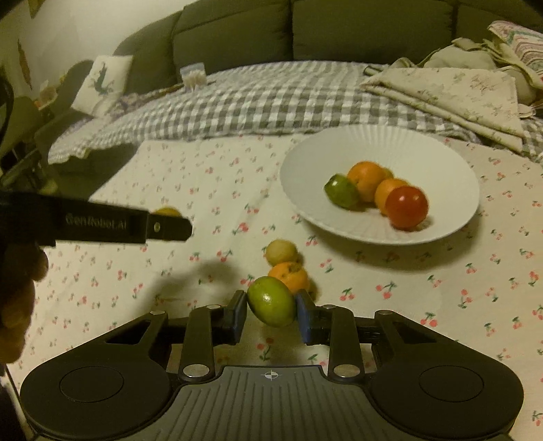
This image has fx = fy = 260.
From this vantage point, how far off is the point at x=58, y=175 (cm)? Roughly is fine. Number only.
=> 107
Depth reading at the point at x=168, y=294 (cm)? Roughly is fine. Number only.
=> 22
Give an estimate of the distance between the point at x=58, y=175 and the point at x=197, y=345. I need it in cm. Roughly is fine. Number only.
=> 157
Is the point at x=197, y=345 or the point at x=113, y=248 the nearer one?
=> point at x=197, y=345
